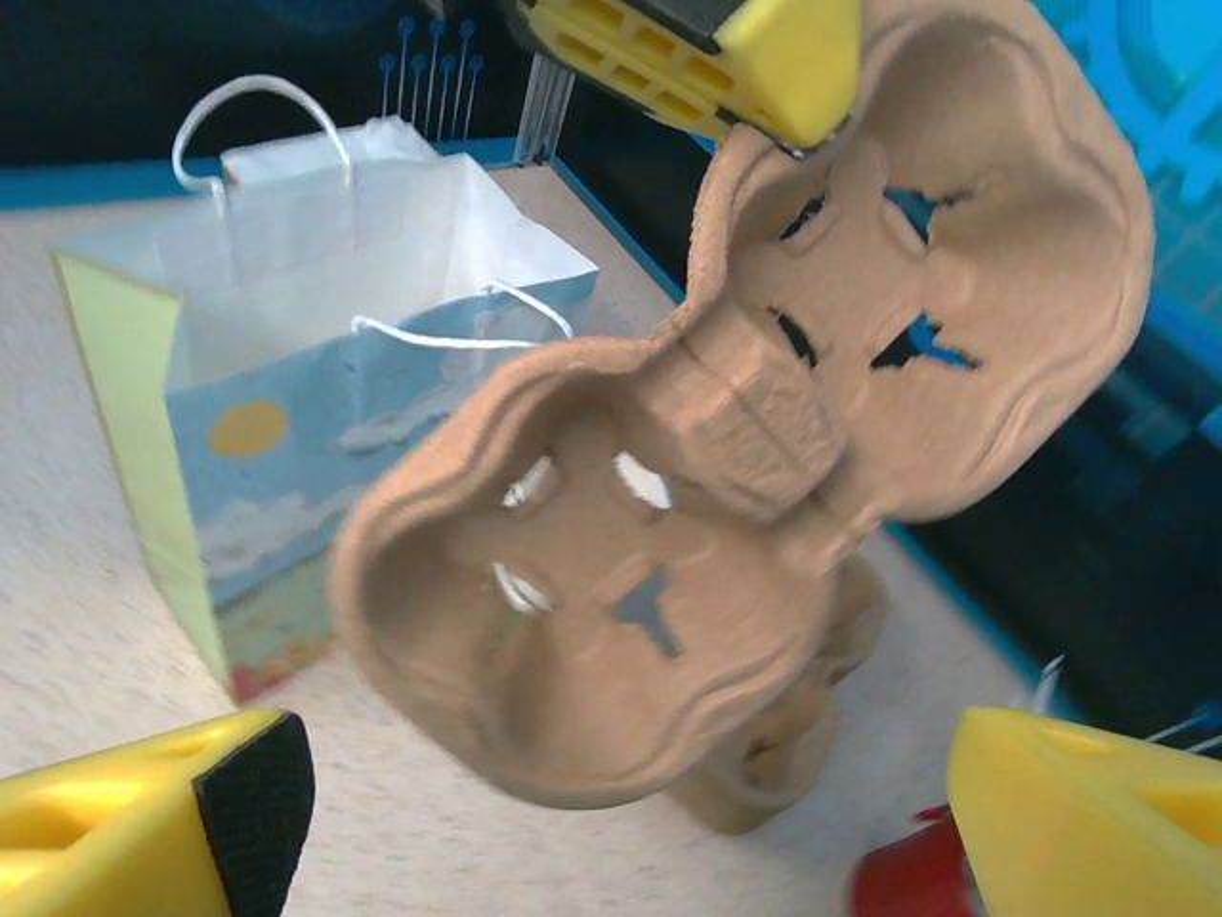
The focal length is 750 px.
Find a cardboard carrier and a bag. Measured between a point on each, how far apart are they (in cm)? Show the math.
Cardboard carrier: pixel (764, 440), depth ≈ 16.5 cm
Bag: pixel (289, 423), depth ≈ 30.4 cm
Gap in the image plane ≈ 16.6 cm
Depth gap = 30.4 − 16.5 = 13.9 cm
Distance = √(gap in the image plane² + depth gap²) = √(16.6² + 13.9²) = 21.7 cm
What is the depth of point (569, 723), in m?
0.197
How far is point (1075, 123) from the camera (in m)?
0.167
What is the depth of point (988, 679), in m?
0.644
